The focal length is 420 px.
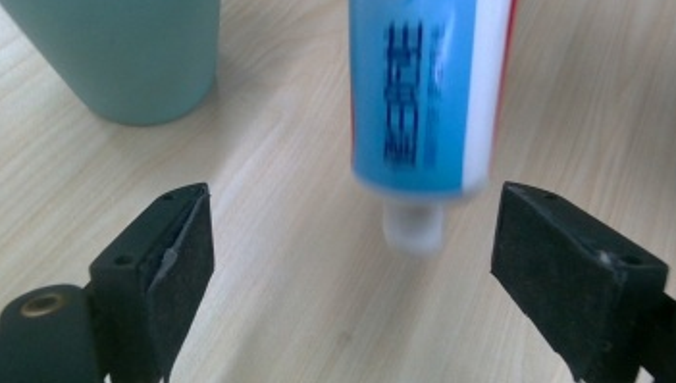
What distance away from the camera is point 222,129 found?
206 mm

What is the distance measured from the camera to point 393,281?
0.194 m

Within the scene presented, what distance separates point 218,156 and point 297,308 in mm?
81

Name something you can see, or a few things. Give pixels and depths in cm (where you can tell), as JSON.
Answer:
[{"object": "white cap", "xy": [415, 228]}, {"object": "cup", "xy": [110, 31], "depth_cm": 13.5}]

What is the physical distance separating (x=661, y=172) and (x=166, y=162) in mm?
275

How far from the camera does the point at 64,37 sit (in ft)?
0.442

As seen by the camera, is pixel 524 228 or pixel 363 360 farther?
pixel 363 360

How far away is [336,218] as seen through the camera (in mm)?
200

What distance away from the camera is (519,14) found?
28.4cm

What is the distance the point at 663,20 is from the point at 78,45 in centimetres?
37.4

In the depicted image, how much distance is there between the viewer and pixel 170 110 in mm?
193

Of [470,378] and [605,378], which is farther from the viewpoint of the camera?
[470,378]

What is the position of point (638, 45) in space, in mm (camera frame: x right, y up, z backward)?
(205, 101, -296)

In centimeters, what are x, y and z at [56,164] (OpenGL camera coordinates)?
(-12.8, 1.2, -18.1)

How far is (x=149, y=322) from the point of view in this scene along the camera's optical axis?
0.067 m

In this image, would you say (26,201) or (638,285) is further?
(26,201)

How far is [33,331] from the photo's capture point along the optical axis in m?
0.055

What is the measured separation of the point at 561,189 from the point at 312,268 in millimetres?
144
